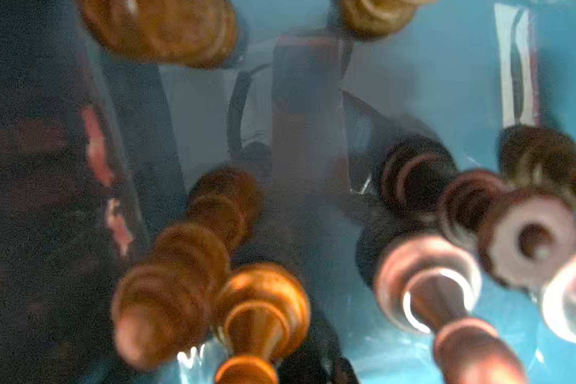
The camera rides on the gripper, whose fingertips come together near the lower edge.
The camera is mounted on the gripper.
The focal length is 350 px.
Determine how far the end effector tips are from the small gold pawn near (263, 302). [mm]
33 mm.
